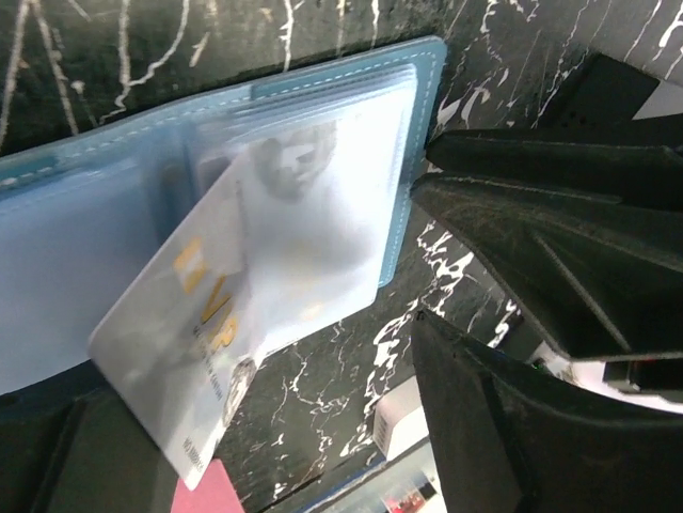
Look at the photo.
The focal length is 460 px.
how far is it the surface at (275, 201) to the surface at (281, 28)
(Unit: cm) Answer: Around 4.2 cm, point to point.
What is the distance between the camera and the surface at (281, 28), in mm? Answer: 100 mm, roughly.
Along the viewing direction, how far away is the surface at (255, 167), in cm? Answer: Roughly 11.1 cm.
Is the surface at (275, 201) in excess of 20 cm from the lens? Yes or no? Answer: No
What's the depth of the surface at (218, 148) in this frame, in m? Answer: The depth is 0.104 m.
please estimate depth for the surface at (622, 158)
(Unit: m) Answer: Depth: 0.134 m.
